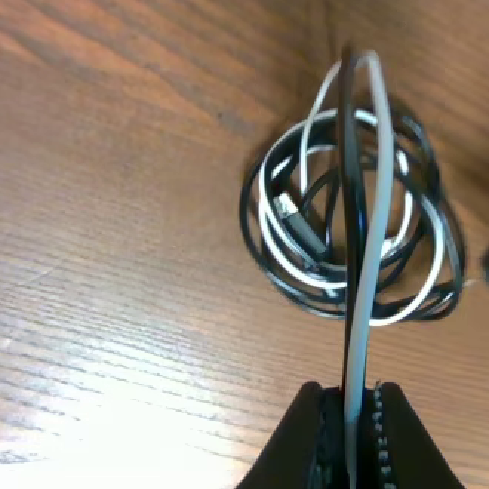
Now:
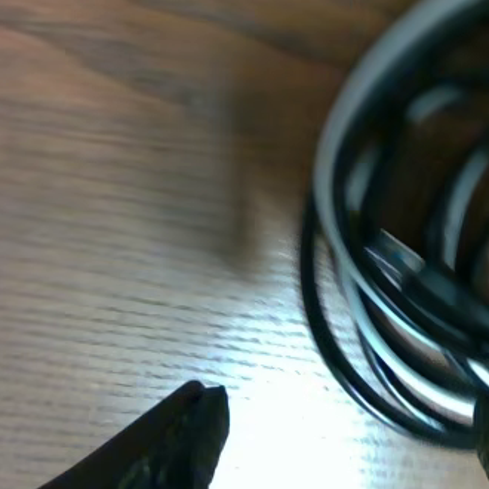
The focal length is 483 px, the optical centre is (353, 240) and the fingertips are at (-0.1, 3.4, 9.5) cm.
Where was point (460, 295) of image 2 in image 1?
[314, 235]
